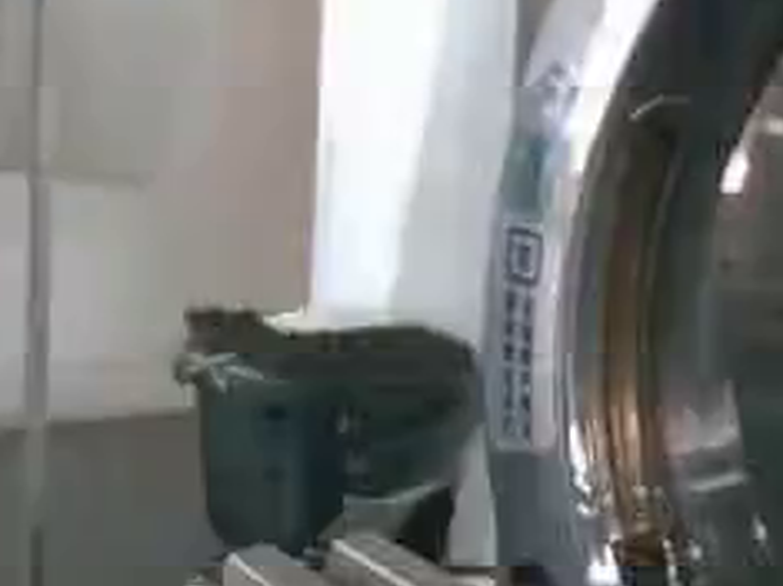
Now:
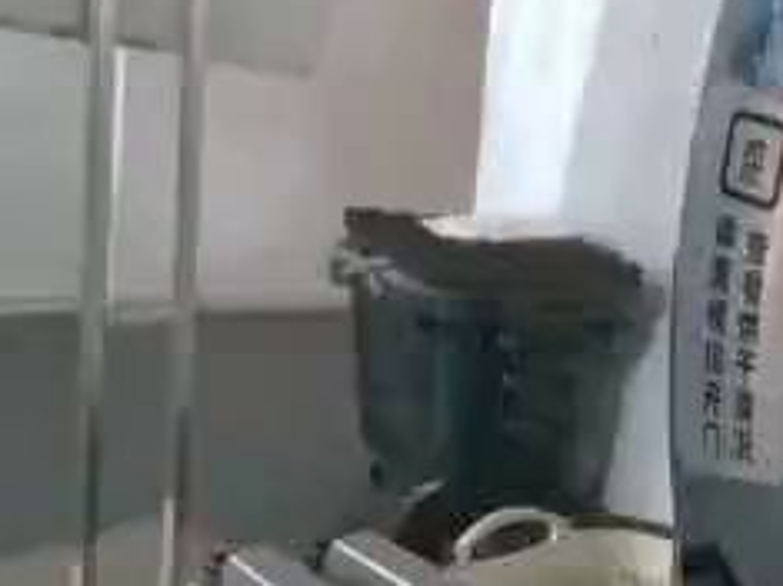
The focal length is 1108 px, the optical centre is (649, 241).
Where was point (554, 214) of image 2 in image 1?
[385, 306]
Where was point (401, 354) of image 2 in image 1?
[249, 445]
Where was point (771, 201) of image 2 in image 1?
[535, 281]
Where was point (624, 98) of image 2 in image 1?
[450, 193]
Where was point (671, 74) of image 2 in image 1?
[491, 171]
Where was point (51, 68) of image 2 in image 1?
out of view
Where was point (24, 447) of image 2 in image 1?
out of view
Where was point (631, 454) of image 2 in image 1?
[474, 521]
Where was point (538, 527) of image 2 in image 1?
hidden
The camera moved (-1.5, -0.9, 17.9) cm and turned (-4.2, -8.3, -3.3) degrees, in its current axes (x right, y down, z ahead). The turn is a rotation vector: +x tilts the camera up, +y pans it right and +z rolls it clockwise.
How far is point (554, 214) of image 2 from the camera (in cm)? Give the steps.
Match in image 1: (385, 306)
Lens distortion: small
Corrected for the turn = (385, 306) rotated by (4.2, 8.3, 3.3) degrees = (549, 214)
Parallax in x = 549 - 554 = -5 px, too small to triangulate
Depth ≈ 184.2 cm
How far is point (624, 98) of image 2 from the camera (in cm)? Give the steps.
Match in image 1: (450, 193)
Lens distortion: small
Corrected for the turn = (450, 193) rotated by (4.2, 8.3, 3.3) degrees = (617, 106)
Parallax in y = 106 - 98 = 8 px, too small to triangulate
Depth ≈ 168.7 cm
